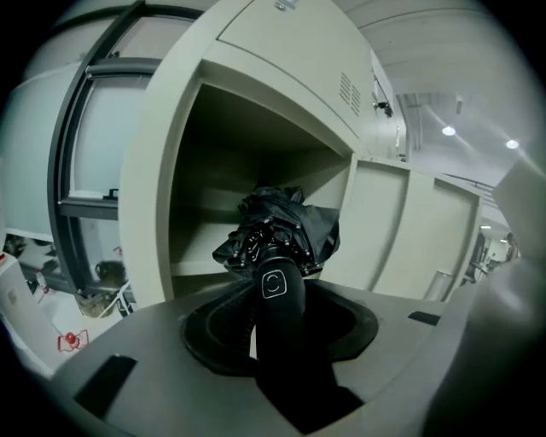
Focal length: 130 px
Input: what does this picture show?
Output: A folded black umbrella being held at the opening of a pale metal cabinet, seen through a wide-angle camera.
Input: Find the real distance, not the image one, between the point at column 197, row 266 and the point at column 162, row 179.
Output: Roughly 125 millimeters
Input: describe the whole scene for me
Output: A fisheye view looks into an open, pale metal cabinet, with a folded black umbrella held in front of the opening. The cabinet door is swung open to the right, and a dark-framed glass panel or window is on the left. Ceiling lights are visible in the room at the upper right.
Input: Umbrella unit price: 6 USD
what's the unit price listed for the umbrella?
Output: 6 USD
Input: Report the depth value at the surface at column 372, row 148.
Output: Roughly 228 millimeters
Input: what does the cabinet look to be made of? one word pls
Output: Metal
